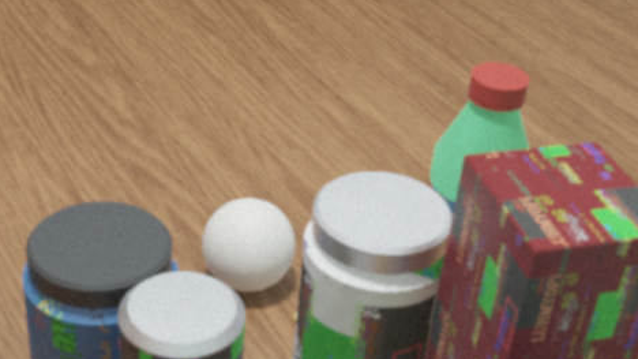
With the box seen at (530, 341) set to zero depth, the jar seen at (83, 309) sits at eight centimetres.
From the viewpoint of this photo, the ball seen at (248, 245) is sixty-two centimetres away.
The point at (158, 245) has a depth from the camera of fifty-one centimetres.
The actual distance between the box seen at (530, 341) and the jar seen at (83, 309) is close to twenty-one centimetres.
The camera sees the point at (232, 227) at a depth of sixty-two centimetres.
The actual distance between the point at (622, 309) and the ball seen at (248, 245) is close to twenty-six centimetres.
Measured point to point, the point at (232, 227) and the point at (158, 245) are eleven centimetres apart.
